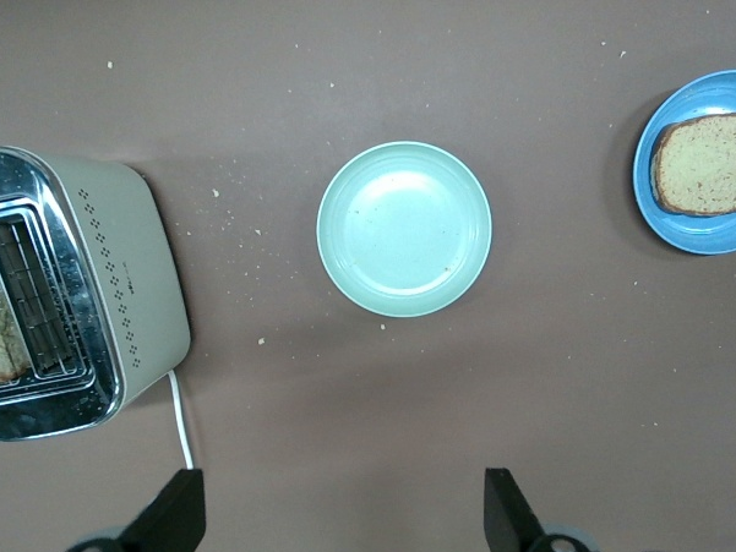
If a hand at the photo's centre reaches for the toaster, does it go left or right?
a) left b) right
a) left
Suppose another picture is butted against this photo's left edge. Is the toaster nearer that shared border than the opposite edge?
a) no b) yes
b) yes
